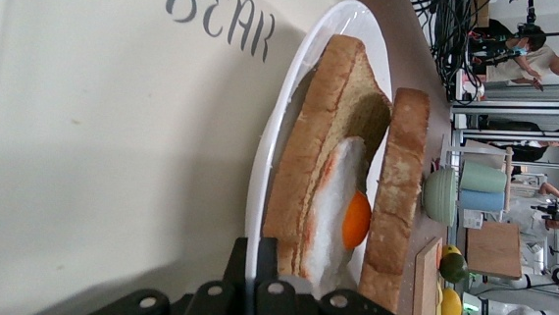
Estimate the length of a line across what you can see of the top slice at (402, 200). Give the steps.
True span ≈ 1.9 cm
Endpoints: (375, 196), (418, 203)
Span in the image = √((418 − 375)² + (203 − 196)²) = 44 px
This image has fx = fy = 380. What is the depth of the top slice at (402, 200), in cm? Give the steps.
Depth = focal length × true span / span in the image = 380 × 1.9 / 44 = 16.4 cm
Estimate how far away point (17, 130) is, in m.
0.100
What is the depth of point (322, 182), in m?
0.180
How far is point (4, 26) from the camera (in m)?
0.097
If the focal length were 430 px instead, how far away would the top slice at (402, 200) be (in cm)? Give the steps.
Depth = focal length × true span / span in the image = 430 × 1.9 / 44 = 18.6 cm
